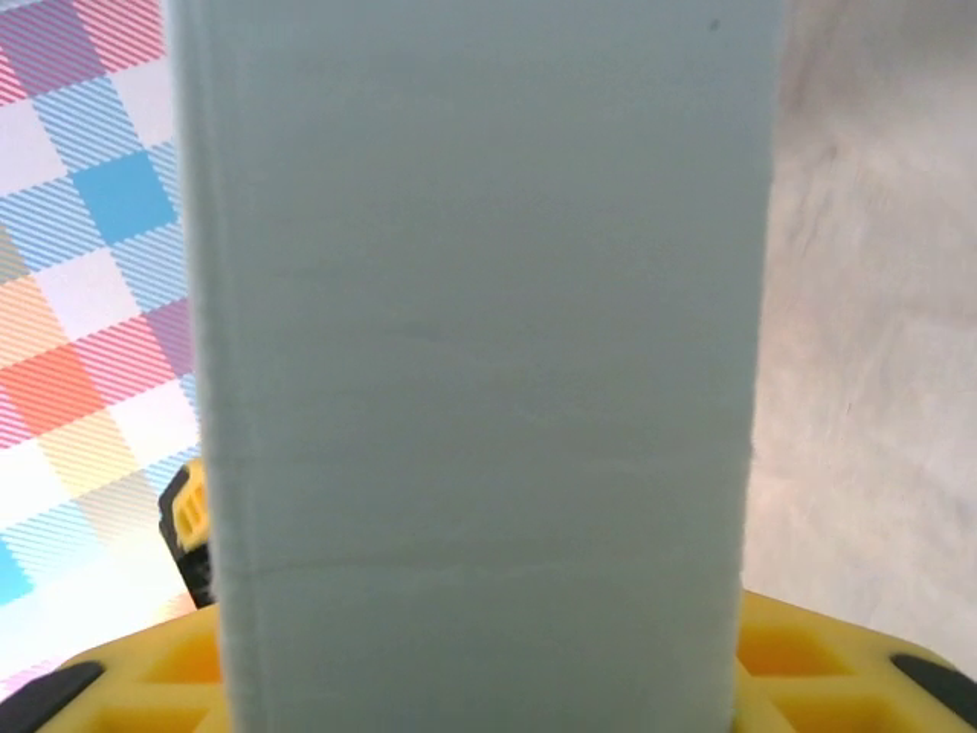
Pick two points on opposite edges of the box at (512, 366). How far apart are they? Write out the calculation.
Physical size ~ 4.7 cm
Edge pixels: (199, 366), (754, 366)
Size in the image = 754 - 199 = 555 px
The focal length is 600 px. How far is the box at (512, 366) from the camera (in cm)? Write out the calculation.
Distance = focal length * physical size / size in the image = 600 * 4.7 / 555 = 5.1 cm
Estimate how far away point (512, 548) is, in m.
0.052
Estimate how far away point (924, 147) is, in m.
0.134
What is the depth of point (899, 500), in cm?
18.6
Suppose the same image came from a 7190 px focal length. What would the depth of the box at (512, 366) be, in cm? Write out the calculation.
Distance = focal length * physical size / size in the image = 7190 * 4.7 / 555 = 60.9 cm
